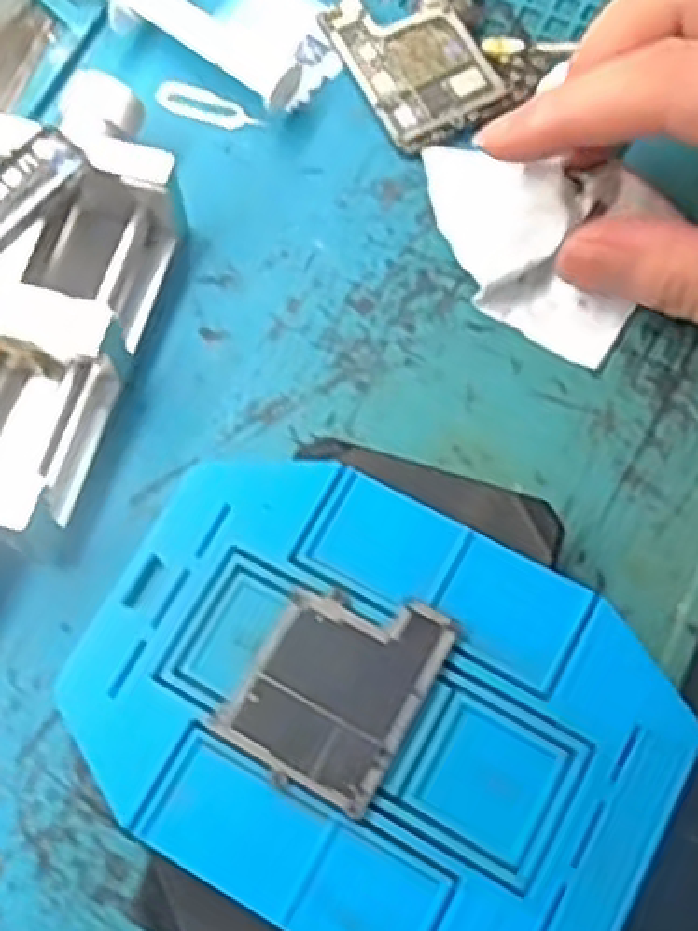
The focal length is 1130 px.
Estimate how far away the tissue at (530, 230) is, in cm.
27.9
